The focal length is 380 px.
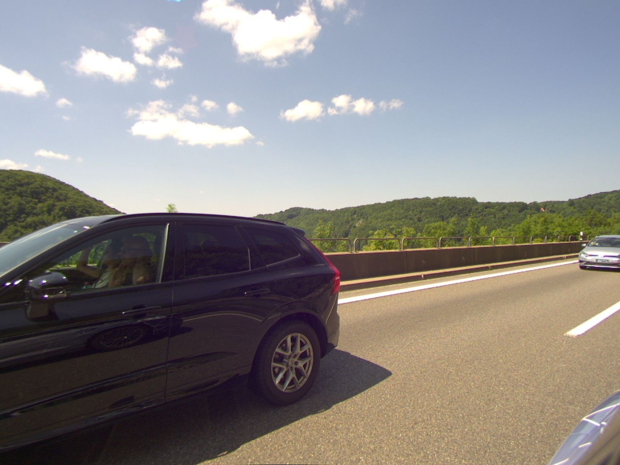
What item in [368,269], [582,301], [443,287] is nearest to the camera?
[582,301]

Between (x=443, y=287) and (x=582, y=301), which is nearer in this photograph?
(x=582, y=301)

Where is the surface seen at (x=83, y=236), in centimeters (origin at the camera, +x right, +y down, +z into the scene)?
(-169, 3, 275)

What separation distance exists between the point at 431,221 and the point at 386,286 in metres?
26.2

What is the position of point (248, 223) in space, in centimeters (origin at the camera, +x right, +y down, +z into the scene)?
(-56, -8, 341)

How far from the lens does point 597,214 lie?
68410 mm

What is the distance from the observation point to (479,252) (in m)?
16.5

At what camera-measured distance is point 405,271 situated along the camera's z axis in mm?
12616

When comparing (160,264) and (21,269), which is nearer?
(21,269)

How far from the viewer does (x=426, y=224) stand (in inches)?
1377

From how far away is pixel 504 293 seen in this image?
9.69 m

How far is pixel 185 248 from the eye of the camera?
311 cm

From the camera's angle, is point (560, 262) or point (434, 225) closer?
point (560, 262)

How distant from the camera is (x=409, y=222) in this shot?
32156mm

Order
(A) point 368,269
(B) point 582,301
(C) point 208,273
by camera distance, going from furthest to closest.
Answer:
(A) point 368,269, (B) point 582,301, (C) point 208,273

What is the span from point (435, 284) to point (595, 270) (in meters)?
9.26

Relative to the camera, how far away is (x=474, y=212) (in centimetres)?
2906

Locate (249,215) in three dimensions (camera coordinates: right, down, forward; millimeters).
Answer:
(-548, -150, 3432)

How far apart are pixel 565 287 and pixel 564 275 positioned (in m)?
3.60

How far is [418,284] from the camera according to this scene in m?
10.8

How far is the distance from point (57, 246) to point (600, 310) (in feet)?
29.6

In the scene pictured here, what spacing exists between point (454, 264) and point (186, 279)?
12.7 meters

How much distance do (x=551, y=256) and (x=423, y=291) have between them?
14.6m
